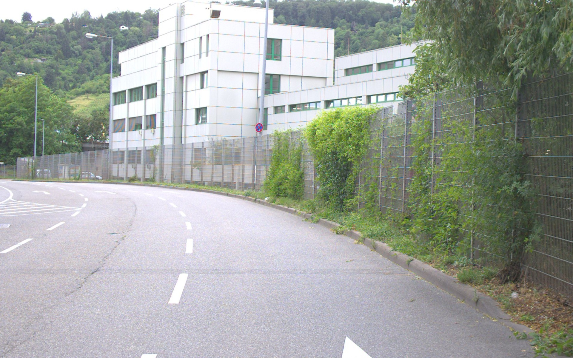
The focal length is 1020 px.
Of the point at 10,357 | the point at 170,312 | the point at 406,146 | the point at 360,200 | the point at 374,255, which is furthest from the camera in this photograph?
the point at 360,200

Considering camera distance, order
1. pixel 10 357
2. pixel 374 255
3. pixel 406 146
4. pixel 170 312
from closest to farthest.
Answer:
pixel 10 357
pixel 170 312
pixel 374 255
pixel 406 146

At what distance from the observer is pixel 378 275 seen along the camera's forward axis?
1409 cm

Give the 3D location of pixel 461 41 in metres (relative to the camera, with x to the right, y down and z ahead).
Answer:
(1.93, -1.45, 11.16)

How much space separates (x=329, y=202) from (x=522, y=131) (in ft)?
55.6

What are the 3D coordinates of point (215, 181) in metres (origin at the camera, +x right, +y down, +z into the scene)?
(-3.75, 0.33, 55.37)

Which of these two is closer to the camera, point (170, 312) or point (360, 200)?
point (170, 312)

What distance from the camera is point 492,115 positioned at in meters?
13.0

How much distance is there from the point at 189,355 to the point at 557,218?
14.9 feet

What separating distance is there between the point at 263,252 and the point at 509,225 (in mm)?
6830

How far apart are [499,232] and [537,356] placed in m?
3.93

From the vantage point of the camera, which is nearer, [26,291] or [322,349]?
[322,349]

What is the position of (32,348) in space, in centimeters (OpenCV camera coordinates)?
(-207, 142, 842)

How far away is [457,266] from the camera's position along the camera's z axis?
13.8 m

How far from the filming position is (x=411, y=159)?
18930 millimetres

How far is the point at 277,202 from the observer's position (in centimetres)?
3736

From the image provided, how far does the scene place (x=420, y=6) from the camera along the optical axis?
12.7m

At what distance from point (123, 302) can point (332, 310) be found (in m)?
2.28

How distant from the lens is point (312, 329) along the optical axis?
30.9ft

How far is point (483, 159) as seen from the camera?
11325 millimetres

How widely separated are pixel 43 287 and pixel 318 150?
61.7ft

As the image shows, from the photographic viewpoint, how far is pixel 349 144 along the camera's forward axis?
24734 millimetres

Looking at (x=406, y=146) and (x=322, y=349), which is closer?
(x=322, y=349)
